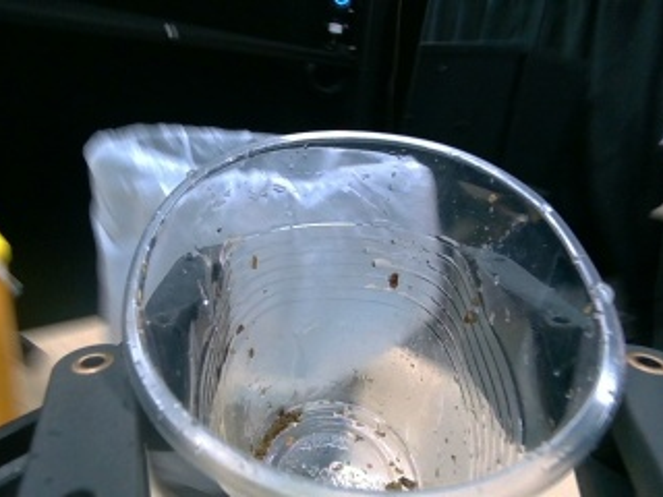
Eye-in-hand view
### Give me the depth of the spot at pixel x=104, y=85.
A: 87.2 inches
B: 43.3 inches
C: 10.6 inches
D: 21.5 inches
B

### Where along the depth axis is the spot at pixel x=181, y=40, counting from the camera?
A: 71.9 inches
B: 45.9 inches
B

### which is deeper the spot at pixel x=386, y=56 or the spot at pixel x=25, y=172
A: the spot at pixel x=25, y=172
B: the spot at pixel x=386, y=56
B

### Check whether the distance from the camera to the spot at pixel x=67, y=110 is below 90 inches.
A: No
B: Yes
B

